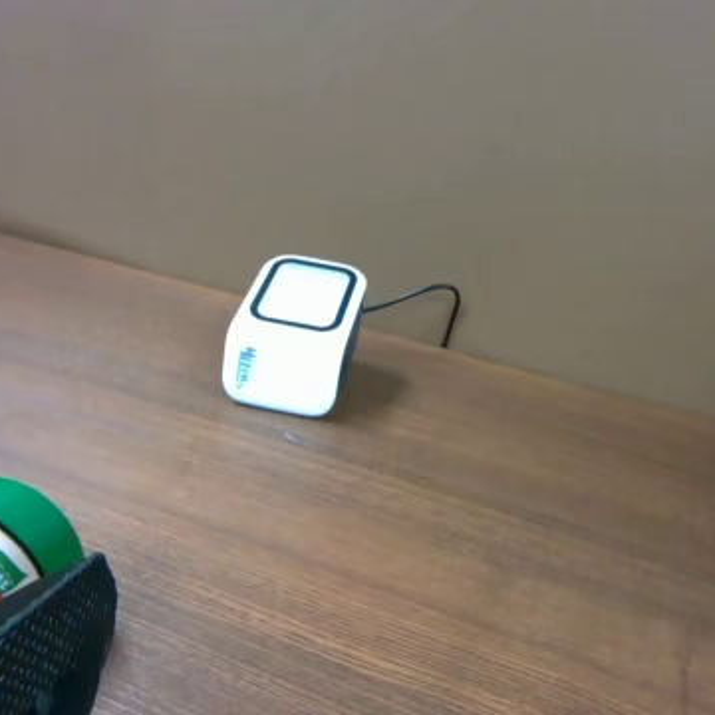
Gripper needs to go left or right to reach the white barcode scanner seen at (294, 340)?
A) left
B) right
A

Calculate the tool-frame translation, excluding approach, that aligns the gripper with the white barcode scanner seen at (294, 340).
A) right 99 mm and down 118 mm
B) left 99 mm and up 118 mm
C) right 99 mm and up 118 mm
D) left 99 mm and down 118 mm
D

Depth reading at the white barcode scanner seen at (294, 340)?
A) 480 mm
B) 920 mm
A

